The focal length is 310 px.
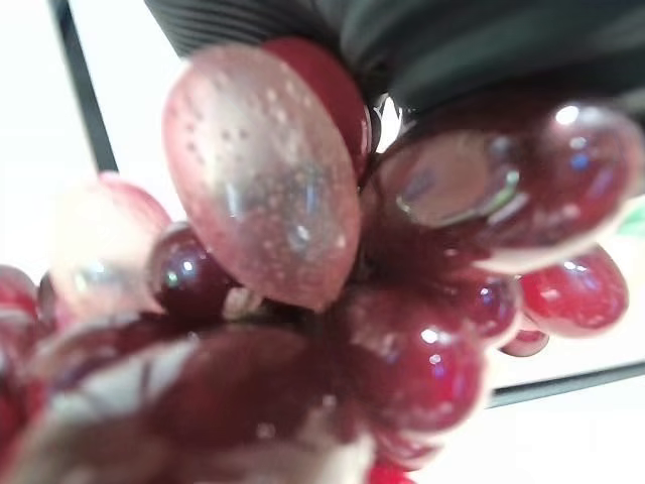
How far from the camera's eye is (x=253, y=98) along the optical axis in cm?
5.1

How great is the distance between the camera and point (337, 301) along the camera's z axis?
6.9cm

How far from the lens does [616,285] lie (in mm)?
66

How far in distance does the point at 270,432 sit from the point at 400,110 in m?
0.06

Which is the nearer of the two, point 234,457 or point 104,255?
point 234,457

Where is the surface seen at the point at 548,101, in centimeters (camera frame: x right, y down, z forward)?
(3.2, -2.3, 4.6)

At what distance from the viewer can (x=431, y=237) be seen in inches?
2.37

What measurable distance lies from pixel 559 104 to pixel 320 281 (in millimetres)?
48

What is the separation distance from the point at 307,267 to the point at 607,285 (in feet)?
0.20

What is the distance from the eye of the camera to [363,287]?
0.07m

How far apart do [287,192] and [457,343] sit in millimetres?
43

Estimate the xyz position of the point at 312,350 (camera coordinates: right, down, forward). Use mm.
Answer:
(-3, 17, 62)

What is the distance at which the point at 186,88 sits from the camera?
0.05 meters

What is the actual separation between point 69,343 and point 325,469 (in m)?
0.05

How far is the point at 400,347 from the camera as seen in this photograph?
6.0cm

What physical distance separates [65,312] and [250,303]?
4.4cm

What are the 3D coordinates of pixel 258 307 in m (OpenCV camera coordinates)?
(-0.014, 0.009, 0.066)

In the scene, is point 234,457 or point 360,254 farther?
point 360,254

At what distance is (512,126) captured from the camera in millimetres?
49

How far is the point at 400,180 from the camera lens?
6.1 centimetres
